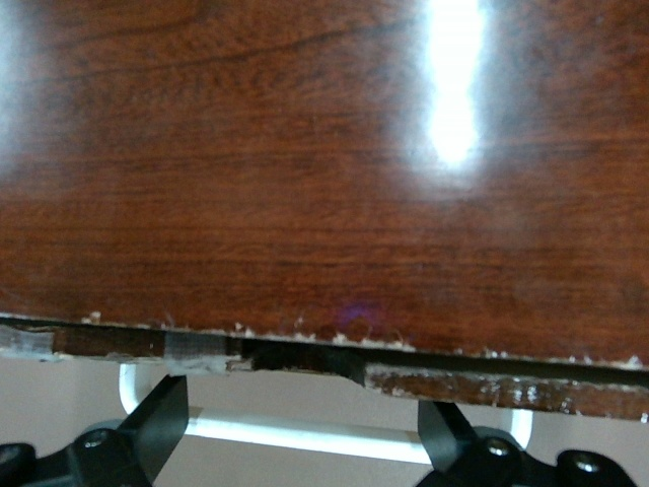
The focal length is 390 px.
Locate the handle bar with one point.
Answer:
[305, 434]

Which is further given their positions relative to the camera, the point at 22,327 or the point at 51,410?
the point at 51,410

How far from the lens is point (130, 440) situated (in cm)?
11.1

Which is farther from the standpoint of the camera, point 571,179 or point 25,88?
point 25,88

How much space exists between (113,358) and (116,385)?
235 millimetres

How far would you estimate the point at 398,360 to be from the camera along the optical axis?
0.109 metres

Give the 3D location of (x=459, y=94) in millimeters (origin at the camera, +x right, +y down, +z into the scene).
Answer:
(35, -41, 105)

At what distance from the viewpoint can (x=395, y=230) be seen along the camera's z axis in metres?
0.103

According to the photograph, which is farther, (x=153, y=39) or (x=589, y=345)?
(x=153, y=39)

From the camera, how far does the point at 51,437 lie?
32.7cm

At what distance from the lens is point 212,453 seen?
1.029 feet

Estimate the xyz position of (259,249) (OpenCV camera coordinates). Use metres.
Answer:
(-0.019, 0.000, 0.107)

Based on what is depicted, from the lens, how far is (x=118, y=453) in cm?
9.9

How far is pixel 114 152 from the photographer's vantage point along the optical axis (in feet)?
0.383

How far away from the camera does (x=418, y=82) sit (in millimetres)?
107

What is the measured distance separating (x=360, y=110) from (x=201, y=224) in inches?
2.15

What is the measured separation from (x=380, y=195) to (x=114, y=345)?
97 mm
